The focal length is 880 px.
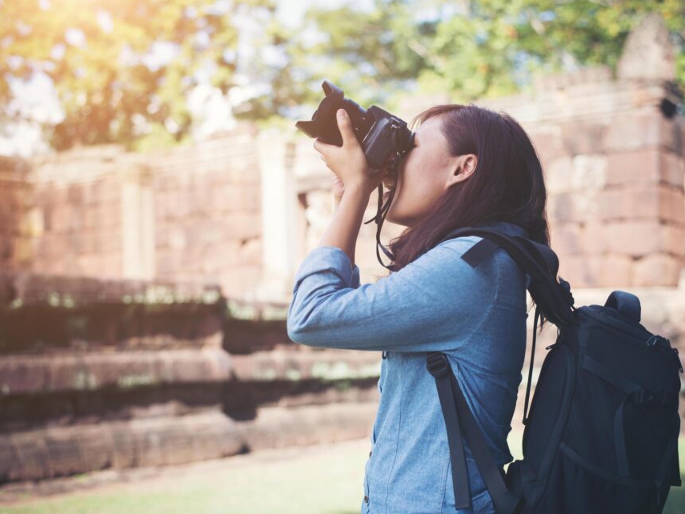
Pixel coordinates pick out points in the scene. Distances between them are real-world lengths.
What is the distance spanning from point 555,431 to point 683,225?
32.1ft

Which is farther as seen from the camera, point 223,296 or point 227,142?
point 227,142

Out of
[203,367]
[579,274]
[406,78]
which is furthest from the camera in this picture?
[406,78]

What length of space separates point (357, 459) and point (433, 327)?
473 cm

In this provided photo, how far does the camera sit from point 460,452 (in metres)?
1.52

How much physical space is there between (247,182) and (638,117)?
5.96m

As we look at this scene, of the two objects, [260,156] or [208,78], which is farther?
[208,78]

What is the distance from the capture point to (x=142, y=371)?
5474 mm

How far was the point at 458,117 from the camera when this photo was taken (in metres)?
1.73

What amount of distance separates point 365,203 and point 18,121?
77.3 ft

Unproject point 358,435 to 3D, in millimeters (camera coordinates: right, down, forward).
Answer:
(126, 1438, 7089)

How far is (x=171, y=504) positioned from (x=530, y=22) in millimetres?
19089

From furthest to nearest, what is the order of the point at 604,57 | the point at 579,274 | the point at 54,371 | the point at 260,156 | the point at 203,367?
the point at 604,57, the point at 260,156, the point at 579,274, the point at 203,367, the point at 54,371

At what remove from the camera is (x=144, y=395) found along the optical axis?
18.2 feet

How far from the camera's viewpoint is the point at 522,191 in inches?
68.7

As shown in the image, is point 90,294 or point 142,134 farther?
point 142,134

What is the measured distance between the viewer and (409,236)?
1.73 metres

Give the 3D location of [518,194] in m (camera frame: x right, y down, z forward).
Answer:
(0.35, -0.12, 1.74)

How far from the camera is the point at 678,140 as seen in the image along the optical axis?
34.3 ft

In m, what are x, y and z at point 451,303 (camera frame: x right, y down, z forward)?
(0.19, 0.08, 1.54)

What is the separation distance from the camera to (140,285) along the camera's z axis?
552 cm

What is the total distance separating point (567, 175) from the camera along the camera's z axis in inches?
422

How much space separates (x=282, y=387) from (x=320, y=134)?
5.19m
